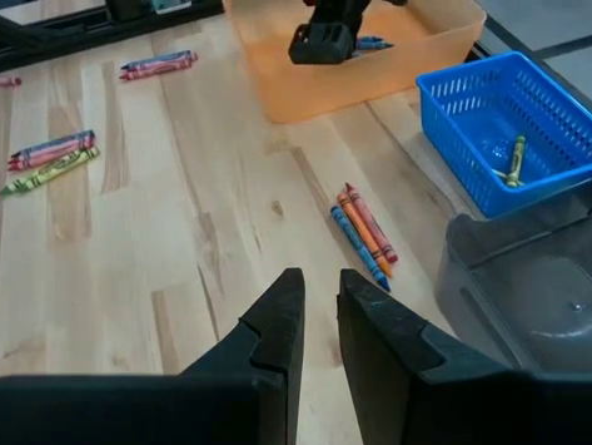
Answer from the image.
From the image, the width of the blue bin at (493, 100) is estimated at 12cm.
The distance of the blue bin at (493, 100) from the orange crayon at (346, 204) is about 21cm.
